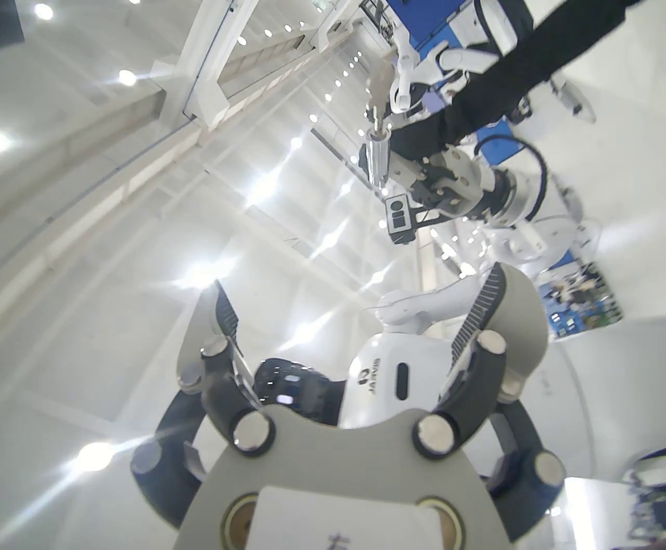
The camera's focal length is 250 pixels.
> Depth estimate for the point at x=112, y=53, please.
approximately 2.5 meters
> Depth estimate for the point at x=112, y=332, please.
approximately 2.1 meters
> Depth estimate for the point at x=342, y=142, please.
approximately 5.5 meters
> Depth estimate for the point at x=159, y=319, please.
approximately 2.4 meters
> Depth estimate for the point at x=97, y=111, please.
approximately 2.3 meters
> Depth estimate for the point at x=114, y=504, please.
approximately 1.7 meters
